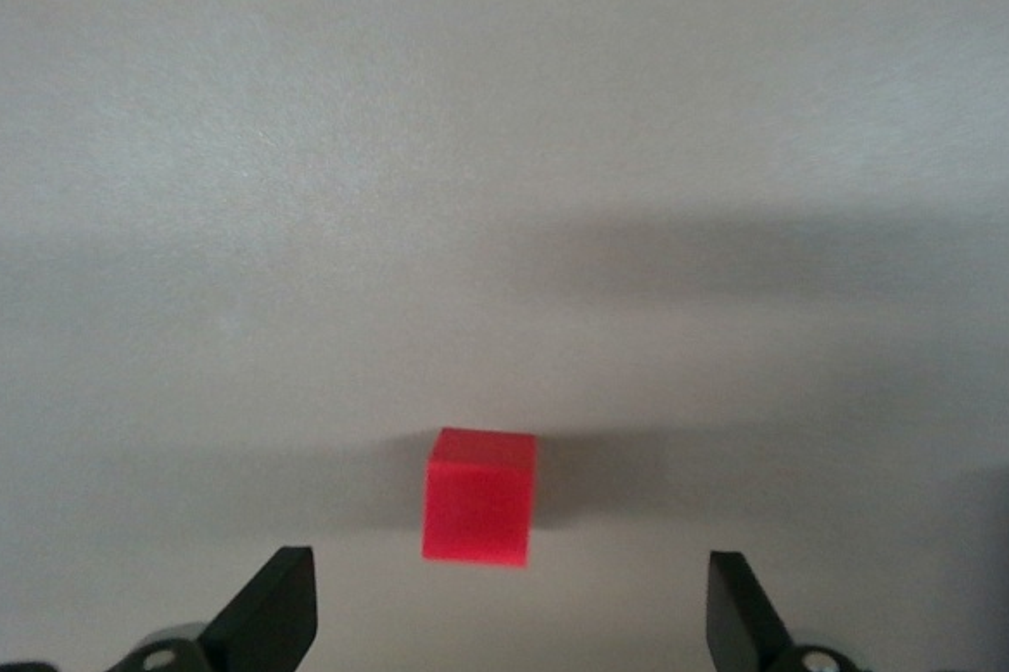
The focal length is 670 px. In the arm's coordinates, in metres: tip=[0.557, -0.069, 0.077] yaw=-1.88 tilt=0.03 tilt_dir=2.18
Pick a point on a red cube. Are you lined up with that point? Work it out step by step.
Red cube: pixel (479, 500)
Where the gripper would land: (516, 536)
Gap right in the picture: about -0.010 m
Gap up in the picture: about 0.012 m
Picture right, in the arm's axes = (cos(yaw), sin(yaw)) = (cos(-1.88), sin(-1.88)) = (-0.304, -0.953)
Picture up, in the arm's axes = (-sin(yaw), cos(yaw)) = (0.953, -0.304)
Move = gap right * picture right + gap up * picture up = -0.010 * (-0.304, -0.953) + 0.012 * (0.953, -0.304) = (0.014, 0.006) m
Goal = tip + move = (0.557, -0.069) + (0.014, 0.006) = (0.571, -0.063) m
Distance to move = sqrt(0.014^2 + 0.006^2) = 0.015 m
Lined up (within 0.02 m)? 0.015 < 0.02, so yes
